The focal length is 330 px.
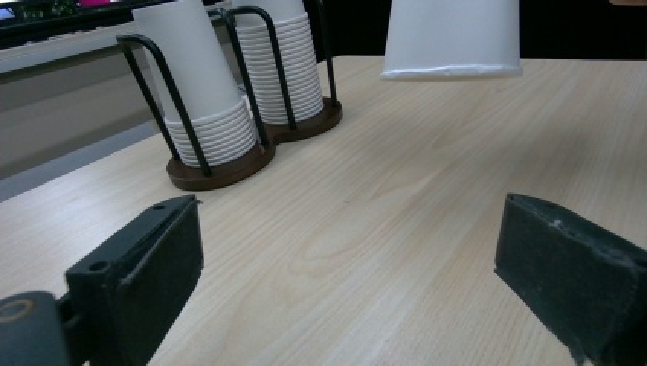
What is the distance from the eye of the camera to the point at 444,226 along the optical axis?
0.204m

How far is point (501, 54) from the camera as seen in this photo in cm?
16.0

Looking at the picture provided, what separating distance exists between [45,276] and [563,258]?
0.291 metres

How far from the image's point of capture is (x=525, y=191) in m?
0.219

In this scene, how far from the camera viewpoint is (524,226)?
0.080 m

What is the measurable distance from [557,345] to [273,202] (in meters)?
0.188

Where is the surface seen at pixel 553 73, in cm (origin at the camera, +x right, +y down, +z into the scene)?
(27.5, -13.1, 39.3)

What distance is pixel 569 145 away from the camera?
25.7 cm

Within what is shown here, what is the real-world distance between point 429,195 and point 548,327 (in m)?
0.161

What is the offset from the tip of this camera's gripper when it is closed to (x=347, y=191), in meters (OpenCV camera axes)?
(0.008, -0.001, 0.140)

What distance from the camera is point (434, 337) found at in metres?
0.146

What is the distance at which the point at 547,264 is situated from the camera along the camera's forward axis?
2.92 inches

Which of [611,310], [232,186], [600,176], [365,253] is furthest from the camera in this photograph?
[232,186]

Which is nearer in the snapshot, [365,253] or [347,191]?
[365,253]

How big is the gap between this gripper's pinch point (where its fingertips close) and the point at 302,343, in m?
0.081

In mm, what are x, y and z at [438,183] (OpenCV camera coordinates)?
(84, 0, 242)

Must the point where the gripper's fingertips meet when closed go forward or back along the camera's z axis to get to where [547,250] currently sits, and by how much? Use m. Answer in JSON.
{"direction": "back", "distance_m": 0.040}

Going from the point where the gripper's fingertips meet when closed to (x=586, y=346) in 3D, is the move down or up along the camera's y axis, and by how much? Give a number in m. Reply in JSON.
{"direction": "down", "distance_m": 0.025}

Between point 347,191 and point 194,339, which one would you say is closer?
point 194,339

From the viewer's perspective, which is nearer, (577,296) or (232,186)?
(577,296)

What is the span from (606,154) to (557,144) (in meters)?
0.032

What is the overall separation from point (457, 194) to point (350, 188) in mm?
77

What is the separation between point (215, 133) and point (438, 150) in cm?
19.1

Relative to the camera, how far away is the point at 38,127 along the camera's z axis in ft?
4.319

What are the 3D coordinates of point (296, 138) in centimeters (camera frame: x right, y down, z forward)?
(-2.8, -4.7, 34.1)

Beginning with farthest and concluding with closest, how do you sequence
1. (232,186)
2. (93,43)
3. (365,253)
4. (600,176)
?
(93,43) > (232,186) > (600,176) > (365,253)

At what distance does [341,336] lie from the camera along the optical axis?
15.4cm
